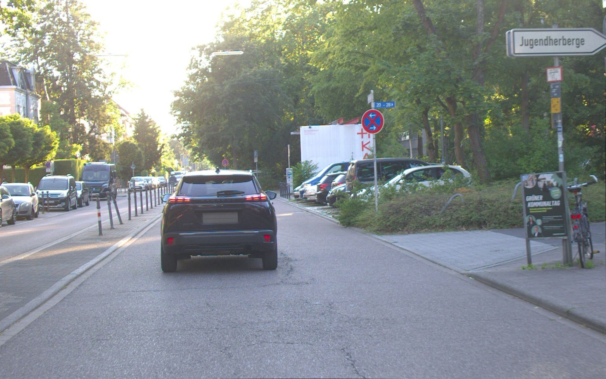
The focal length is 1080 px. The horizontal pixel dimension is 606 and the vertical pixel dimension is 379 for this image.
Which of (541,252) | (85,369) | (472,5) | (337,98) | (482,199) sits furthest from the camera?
(337,98)

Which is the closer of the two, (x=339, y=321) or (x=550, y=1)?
(x=339, y=321)

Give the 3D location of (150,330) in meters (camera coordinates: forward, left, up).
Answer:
(10.44, 1.45, -1.39)

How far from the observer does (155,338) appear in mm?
9912

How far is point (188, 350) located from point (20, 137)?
64.6m

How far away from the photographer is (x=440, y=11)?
31.8m

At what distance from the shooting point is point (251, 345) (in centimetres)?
944

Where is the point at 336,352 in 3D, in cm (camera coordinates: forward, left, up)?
(904, -30, -138)

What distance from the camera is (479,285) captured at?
14089 millimetres

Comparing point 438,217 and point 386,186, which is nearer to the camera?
point 438,217

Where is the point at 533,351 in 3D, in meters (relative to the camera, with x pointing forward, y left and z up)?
(8.95, -1.92, -1.36)

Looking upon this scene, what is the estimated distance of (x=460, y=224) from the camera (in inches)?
918

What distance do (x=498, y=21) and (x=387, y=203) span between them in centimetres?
802

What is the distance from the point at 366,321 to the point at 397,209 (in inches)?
572

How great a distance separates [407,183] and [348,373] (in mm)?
19386

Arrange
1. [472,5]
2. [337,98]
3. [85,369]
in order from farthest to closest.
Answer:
[337,98]
[472,5]
[85,369]

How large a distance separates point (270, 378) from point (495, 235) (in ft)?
45.2

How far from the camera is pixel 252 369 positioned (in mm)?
8327

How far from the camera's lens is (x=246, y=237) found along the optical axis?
15.4 meters

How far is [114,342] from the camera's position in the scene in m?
9.74

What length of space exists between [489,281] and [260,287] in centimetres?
298

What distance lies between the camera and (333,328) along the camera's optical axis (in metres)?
10.4

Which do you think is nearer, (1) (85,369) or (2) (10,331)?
(1) (85,369)
